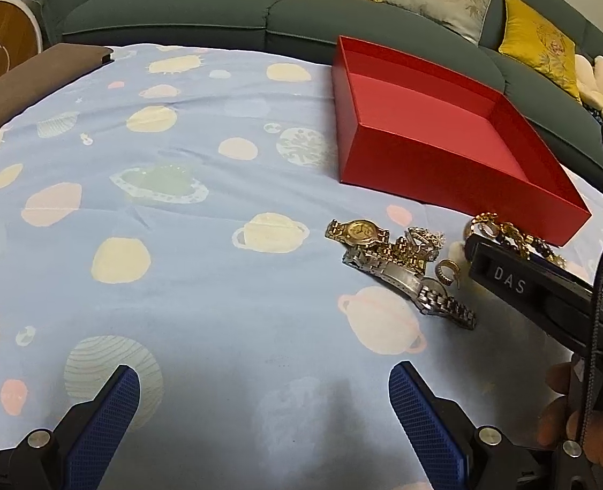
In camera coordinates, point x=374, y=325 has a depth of 16.8 cm.
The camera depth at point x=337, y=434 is 12.9 cm.
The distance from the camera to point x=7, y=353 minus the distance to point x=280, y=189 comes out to -10.6 cm.
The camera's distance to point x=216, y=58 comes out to 35.5 cm.
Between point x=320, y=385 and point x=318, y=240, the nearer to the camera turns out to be point x=320, y=385.
